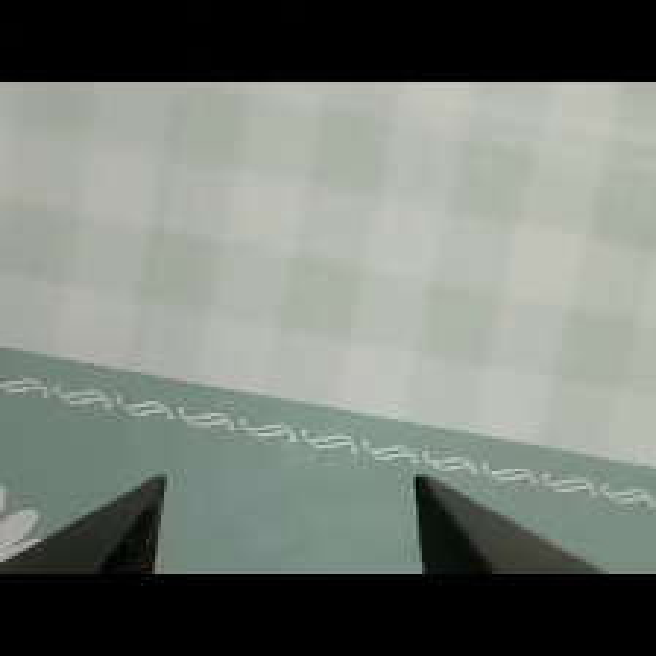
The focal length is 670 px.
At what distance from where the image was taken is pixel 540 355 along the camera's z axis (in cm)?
38.3

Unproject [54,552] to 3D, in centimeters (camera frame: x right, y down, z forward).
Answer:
(-4.8, 3.9, 13.9)

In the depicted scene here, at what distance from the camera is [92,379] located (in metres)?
0.377

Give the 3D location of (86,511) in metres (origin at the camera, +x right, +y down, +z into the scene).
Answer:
(-0.112, 0.083, 0.380)

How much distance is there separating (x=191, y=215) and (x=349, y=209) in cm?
8.8

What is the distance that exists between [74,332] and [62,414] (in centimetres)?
4.7

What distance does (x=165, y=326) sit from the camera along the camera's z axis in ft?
1.237

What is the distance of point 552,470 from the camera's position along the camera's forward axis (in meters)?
0.387

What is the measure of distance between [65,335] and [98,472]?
0.262 ft

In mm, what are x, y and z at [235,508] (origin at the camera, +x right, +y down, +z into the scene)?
(-28, 82, 384)

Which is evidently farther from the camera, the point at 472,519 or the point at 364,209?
the point at 364,209

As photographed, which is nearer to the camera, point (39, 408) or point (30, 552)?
point (30, 552)

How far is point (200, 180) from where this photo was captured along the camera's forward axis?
1.214ft

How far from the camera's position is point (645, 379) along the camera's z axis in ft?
1.267

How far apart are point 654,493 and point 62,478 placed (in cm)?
34.0

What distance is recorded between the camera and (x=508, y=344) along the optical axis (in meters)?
0.382

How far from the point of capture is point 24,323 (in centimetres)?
37.4

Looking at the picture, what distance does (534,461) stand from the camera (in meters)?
0.387

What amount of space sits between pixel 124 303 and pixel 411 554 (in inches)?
8.58

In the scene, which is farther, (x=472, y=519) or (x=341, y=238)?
(x=341, y=238)
